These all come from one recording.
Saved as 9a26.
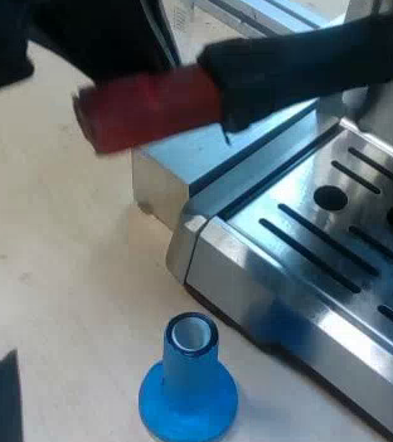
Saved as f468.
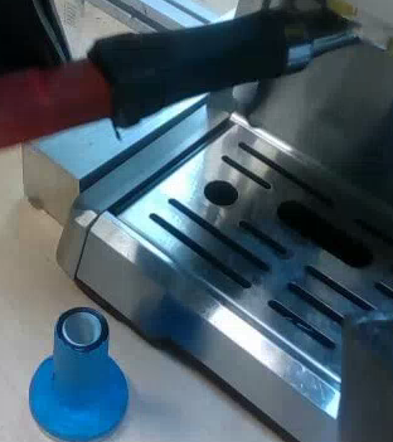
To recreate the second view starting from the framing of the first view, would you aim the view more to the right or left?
Right
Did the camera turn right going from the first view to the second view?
Yes
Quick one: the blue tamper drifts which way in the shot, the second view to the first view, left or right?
Right
